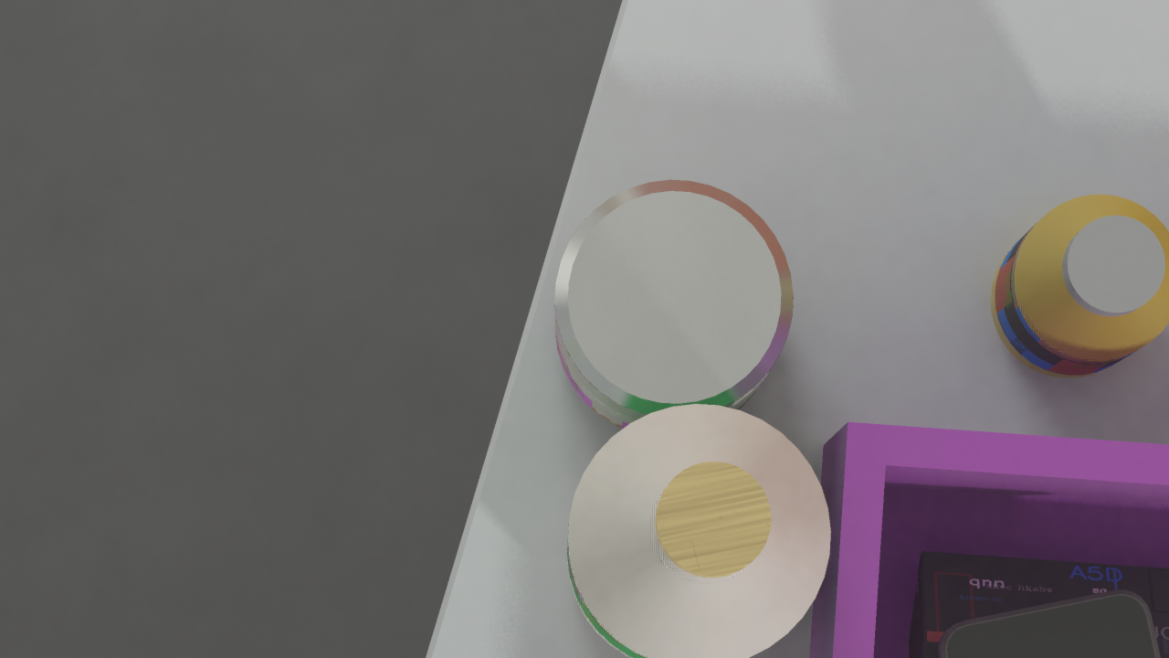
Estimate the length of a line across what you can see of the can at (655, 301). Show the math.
Actual span ≈ 7.4 cm
Opposite edges: (554, 318), (791, 280)
Span in pixels = √((791 - 554)² + (318 - 280)²) = 240 px
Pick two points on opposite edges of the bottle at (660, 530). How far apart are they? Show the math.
Actual span ≈ 7.5 cm
Opposite edges: (568, 530), (830, 530)
Span in pixels = 830 - 568 = 262 px
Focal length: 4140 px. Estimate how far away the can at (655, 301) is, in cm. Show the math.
Distance = focal length × actual span / span in pixels = 4140 × 7.4 / 240 = 127.7 cm
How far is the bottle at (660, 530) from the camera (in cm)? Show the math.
Distance = focal length × actual span / span in pixels = 4140 × 7.5 / 262 = 118.5 cm
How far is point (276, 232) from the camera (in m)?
2.017
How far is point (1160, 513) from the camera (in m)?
1.379
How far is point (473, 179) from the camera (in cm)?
202.0
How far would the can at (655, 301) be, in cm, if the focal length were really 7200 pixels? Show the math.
Distance = focal length × actual span / span in pixels = 7200 × 7.4 / 240 = 222.0 cm
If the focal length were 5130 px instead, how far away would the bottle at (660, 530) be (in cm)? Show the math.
Distance = focal length × actual span / span in pixels = 5130 × 7.5 / 262 = 146.9 cm
